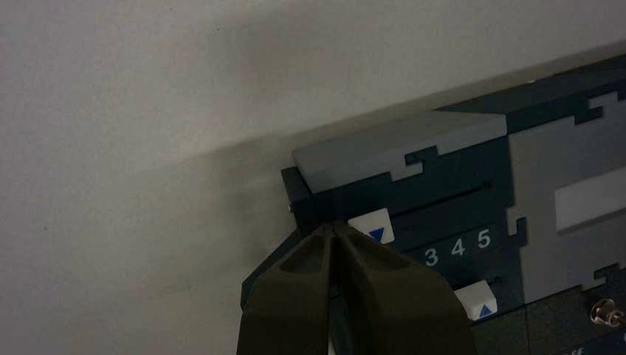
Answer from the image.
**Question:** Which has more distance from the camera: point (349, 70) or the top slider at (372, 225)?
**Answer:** point (349, 70)

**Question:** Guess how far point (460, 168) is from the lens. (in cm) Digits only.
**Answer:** 15

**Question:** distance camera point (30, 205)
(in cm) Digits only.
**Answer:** 21

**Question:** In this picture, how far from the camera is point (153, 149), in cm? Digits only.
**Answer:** 21

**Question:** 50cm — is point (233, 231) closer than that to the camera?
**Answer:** yes

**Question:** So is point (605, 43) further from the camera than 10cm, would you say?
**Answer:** yes

